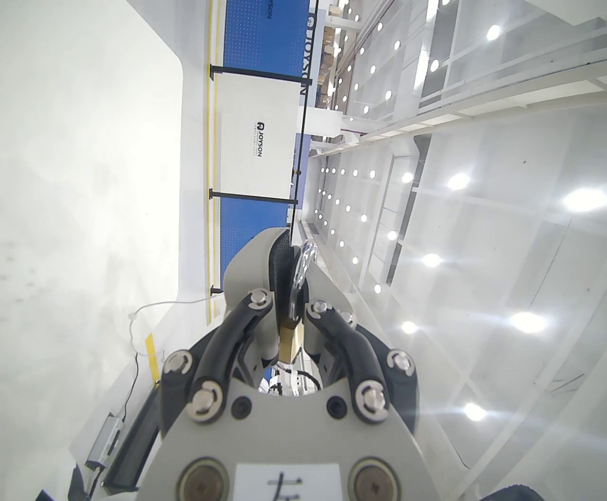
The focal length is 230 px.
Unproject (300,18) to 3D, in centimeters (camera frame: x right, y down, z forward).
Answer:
(5.9, -247.1, 226.4)

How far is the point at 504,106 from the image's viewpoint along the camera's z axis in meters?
4.313

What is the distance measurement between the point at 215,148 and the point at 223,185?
44.3 cm

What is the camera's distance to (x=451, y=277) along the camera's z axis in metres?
5.757

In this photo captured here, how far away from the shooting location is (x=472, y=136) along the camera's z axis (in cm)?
513.8

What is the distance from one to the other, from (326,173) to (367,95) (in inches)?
129.47

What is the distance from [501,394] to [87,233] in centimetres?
751.0

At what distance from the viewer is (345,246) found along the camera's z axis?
9.847 m

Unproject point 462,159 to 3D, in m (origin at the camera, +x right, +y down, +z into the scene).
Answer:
(4.121, -2.248, 5.410)

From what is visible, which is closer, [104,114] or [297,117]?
[104,114]

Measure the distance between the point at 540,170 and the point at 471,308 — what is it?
3264 millimetres

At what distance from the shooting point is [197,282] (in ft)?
9.763

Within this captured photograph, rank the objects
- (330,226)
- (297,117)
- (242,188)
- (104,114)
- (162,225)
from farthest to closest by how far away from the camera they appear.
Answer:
1. (330,226)
2. (242,188)
3. (297,117)
4. (162,225)
5. (104,114)

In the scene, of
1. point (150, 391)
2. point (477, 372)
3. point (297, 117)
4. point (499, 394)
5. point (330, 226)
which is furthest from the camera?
point (330, 226)

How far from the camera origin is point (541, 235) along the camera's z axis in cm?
404.4

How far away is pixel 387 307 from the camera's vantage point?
7.839 metres

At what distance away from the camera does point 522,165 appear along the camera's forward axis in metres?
4.255

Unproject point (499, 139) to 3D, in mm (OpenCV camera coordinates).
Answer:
(4428, -2404, 4608)

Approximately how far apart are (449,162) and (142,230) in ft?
23.485

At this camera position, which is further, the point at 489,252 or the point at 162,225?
the point at 489,252

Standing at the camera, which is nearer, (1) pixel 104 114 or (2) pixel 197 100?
(1) pixel 104 114

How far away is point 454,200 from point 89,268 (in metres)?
6.996

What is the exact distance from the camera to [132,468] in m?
1.325
